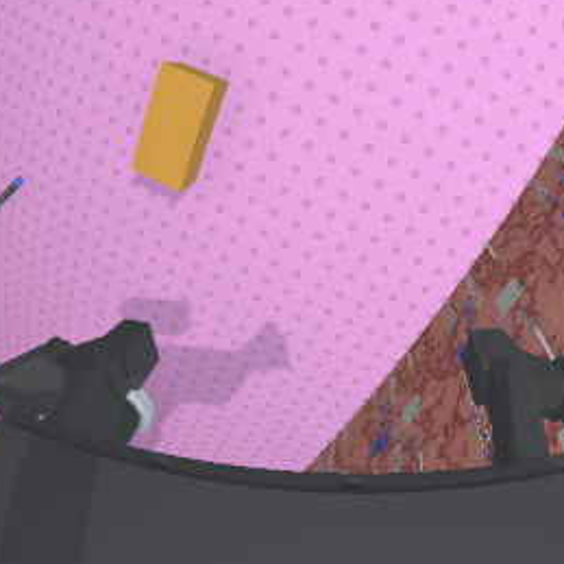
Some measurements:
1. In the actual world, the block at [179, 125] is how far from the pencil at [5, 194]?
roughly 244 millimetres
2. The pencil at [5, 194] and the block at [179, 125]: which is further from the camera?
the pencil
3. Could you estimate how far the point at [164, 112] is from the camera?
roughly 269 millimetres
4. Is the point at [90, 53] less than 510 millimetres out from the lens?
yes
5. The point at [192, 27] is how far from the camera?
roughly 263 millimetres
6. Give the 3D distance separating the point at [406, 290] and the point at [445, 236].
roughly 57 millimetres
